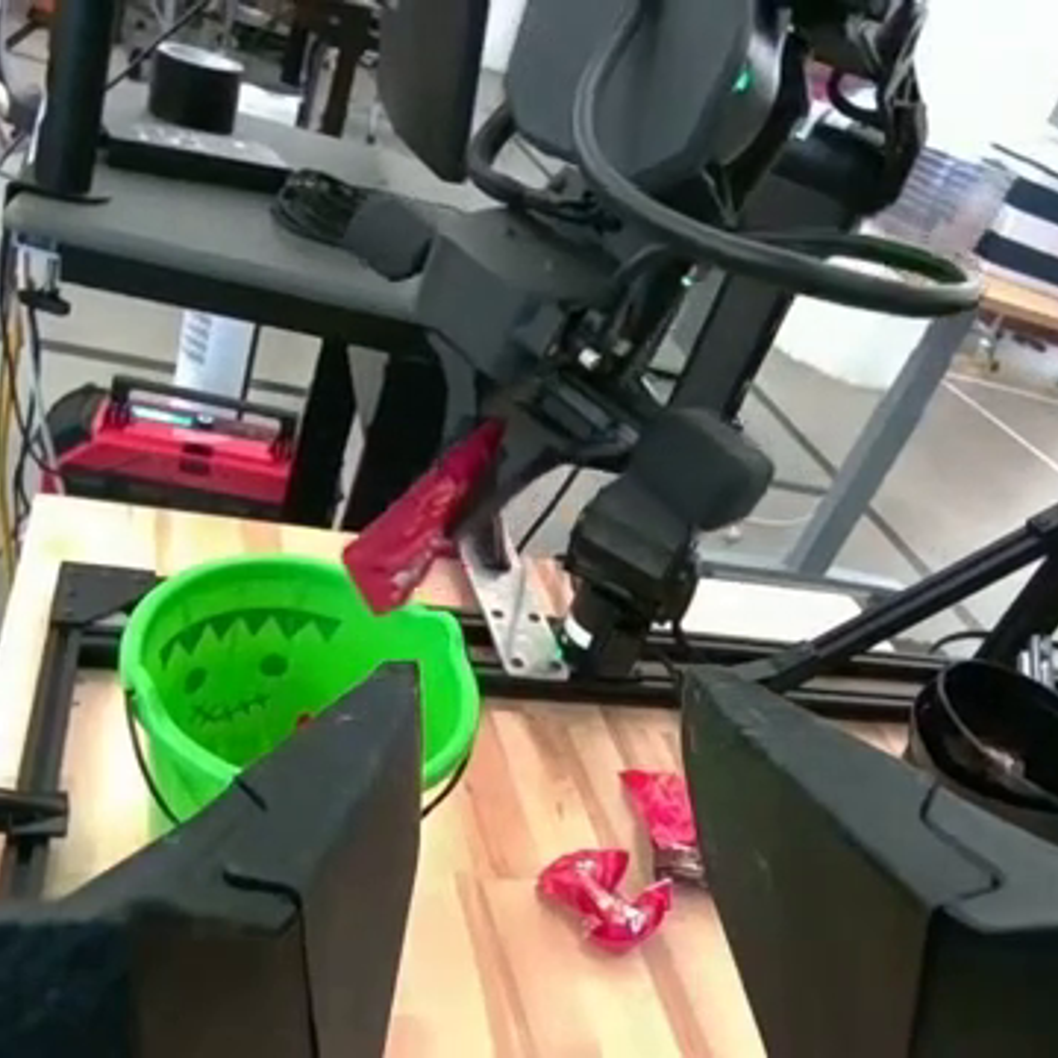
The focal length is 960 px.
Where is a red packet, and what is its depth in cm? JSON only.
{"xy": [392, 553], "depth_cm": 37.2}
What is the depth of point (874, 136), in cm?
50.8
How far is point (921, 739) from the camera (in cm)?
64.1
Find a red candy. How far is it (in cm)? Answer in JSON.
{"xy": [583, 877], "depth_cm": 53.5}
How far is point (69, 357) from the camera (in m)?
2.517
